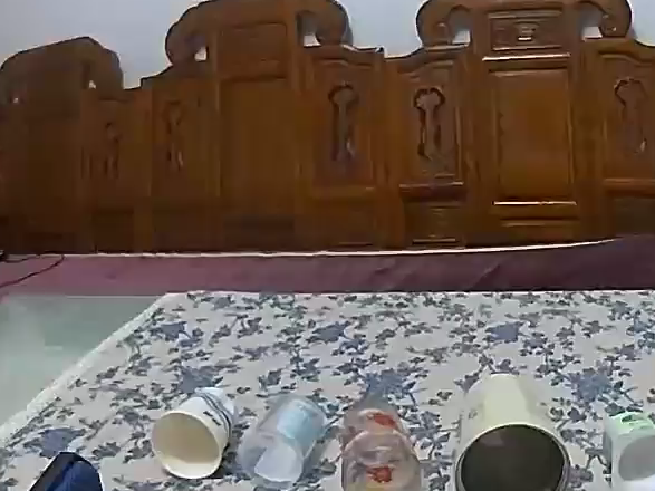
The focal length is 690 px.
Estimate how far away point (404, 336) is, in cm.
89.0
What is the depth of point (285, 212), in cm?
174.9
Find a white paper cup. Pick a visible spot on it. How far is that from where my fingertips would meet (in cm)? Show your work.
Where the fingertips would meet: pixel (385, 459), depth ~ 12.9 cm
White paper cup: pixel (189, 436), depth ~ 60.5 cm
Ahead = object depth - fingertip depth = 60.5 - 12.9 = 47.6 cm
Right of the fingertips ~ -17.7 cm
Down from the fingertips ~ 11.8 cm
Total distance = sqrt(ahead**2 + right**2 + down**2) = sqrt(47.6**2 + (-17.7)**2 + 11.8**2) = 52.1 cm
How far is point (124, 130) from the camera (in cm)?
185.4
